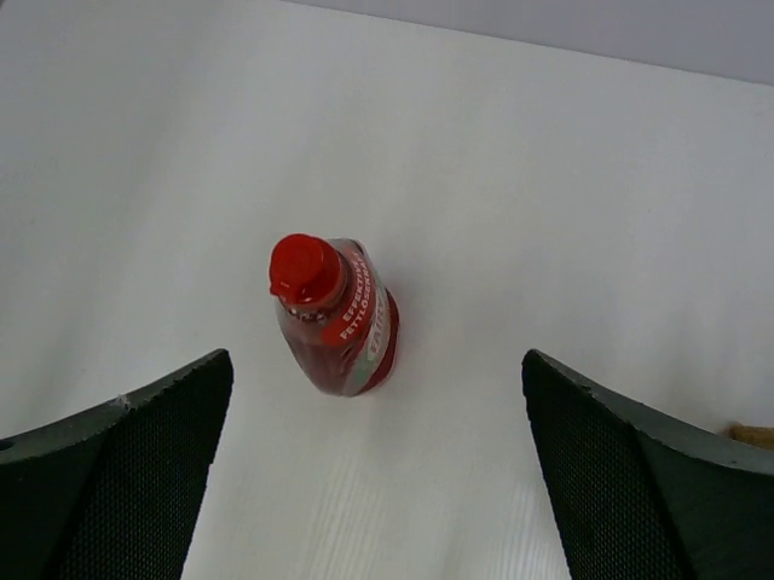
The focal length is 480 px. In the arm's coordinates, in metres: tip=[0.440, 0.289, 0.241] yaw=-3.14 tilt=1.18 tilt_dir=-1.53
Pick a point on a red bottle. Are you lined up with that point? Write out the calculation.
Red bottle: at (340, 319)
Where the gripper would land if it went straight down: (403, 409)
Gap right in the picture ~ -0.022 m
Gap up in the picture ~ 0.028 m
Picture right, in the arm's axes = (cos(yaw), sin(yaw)) = (cos(-3.14), sin(-3.14)) = (-1.000, -0.002)
Picture up, in the arm's axes = (-sin(yaw), cos(yaw)) = (0.002, -1.000)
Move = gap right * picture right + gap up * picture up = -0.022 * (-1.000, -0.002) + 0.028 * (0.002, -1.000) = (0.022, -0.028) m
New position = tip + move = (0.440, 0.289) + (0.022, -0.028) = (0.462, 0.261) m
Distance to move = sqrt(0.022**2 + (-0.028)**2) = 0.036 m
Lined up (within 0.02 m)? 0.036 >= 0.02, so no
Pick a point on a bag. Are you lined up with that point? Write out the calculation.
Bag: at (751, 433)
Where the gripper would land if it went straight down: (403, 409)
Gap right in the picture ~ 0.230 m
Gap up in the picture ~ -0.017 m
Picture right, in the arm's axes = (cos(yaw), sin(yaw)) = (cos(-3.14), sin(-3.14)) = (-1.000, -0.002)
Picture up, in the arm's axes = (-sin(yaw), cos(yaw)) = (0.002, -1.000)
Move = gap right * picture right + gap up * picture up = 0.230 * (-1.000, -0.002) + (-0.017) * (0.002, -1.000) = (-0.230, 0.017) m
New position = tip + move = (0.440, 0.289) + (-0.230, 0.017) = (0.210, 0.306) m
Distance to move = sqrt((-0.230)**2 + 0.017**2) = 0.231 m
Lined up (within 0.02 m)? 0.231 >= 0.02, so no
